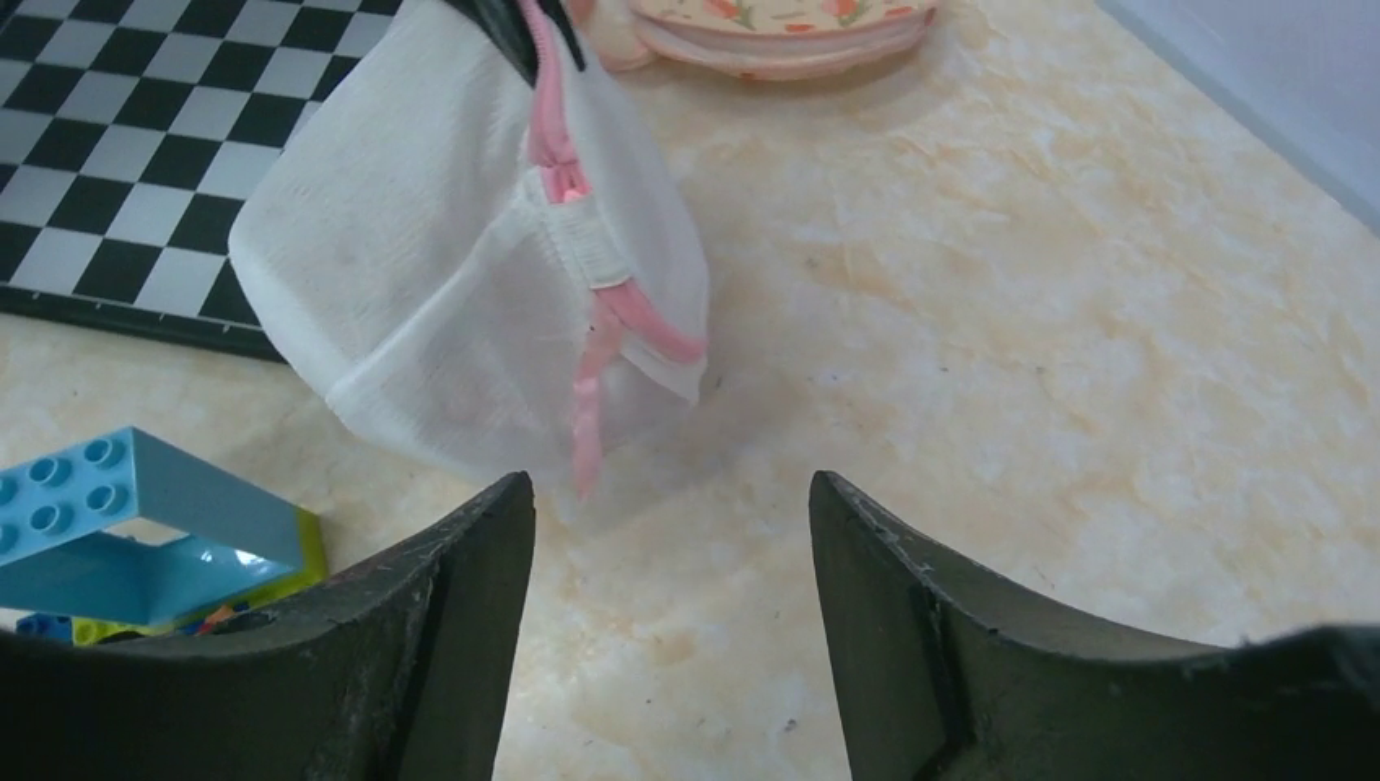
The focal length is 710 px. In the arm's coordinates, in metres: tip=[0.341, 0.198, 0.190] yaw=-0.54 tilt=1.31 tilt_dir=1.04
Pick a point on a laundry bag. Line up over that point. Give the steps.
Laundry bag: at (467, 256)
Where the gripper would land: (679, 613)
Error right in the picture ≈ -0.059 m
Error up in the picture ≈ 0.074 m
Picture right, in the arm's axes = (cos(yaw), sin(yaw)) = (cos(-0.54), sin(-0.54)) = (0.858, -0.514)
Picture up, in the arm's axes = (-sin(yaw), cos(yaw)) = (0.514, 0.858)
Move = error right · picture right + error up · picture up = -0.059 · (0.858, -0.514) + 0.074 · (0.514, 0.858) = (-0.013, 0.094) m
New position = tip + move = (0.341, 0.198) + (-0.013, 0.094) = (0.328, 0.292) m
Length of the move = √((-0.013)² + 0.094²) = 0.095 m
Lined up already (within 0.02 m)? 0.095 ≥ 0.02, so no
